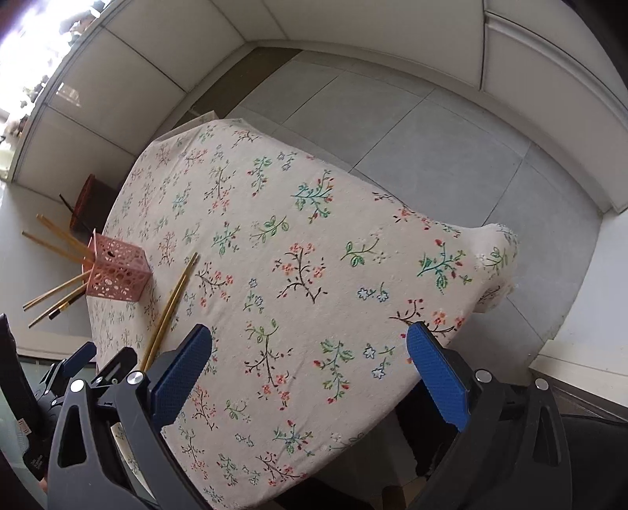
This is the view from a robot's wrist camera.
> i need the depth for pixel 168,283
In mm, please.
292 mm.
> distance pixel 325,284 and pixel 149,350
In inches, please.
11.1 in.
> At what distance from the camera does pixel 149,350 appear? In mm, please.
280 mm.
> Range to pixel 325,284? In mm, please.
204 mm.
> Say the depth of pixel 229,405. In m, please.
0.214 m.
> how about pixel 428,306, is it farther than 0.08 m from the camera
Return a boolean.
True
